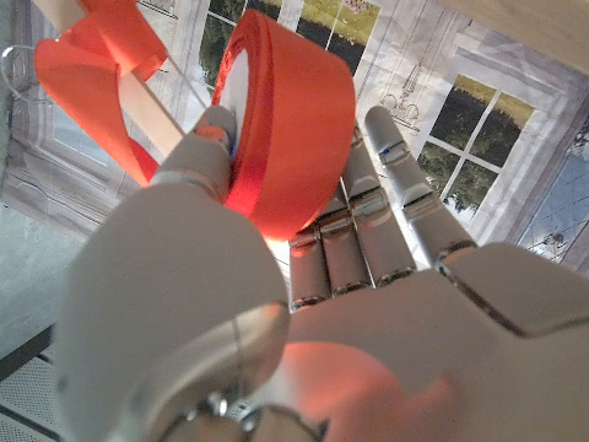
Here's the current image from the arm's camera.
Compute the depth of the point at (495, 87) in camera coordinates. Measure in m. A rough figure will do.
Looking through the camera, the point at (495, 87) is about 0.54 meters away.

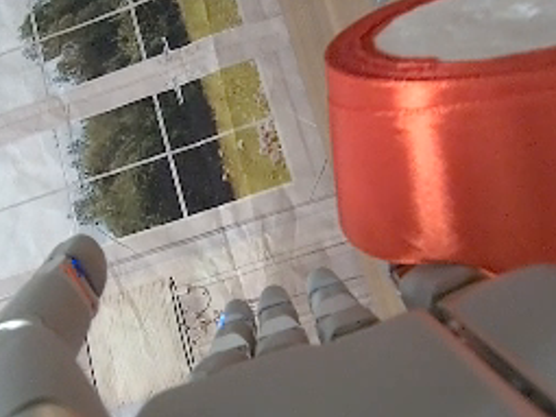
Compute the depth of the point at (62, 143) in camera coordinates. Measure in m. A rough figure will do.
Looking through the camera, the point at (62, 143) is about 0.56 meters away.

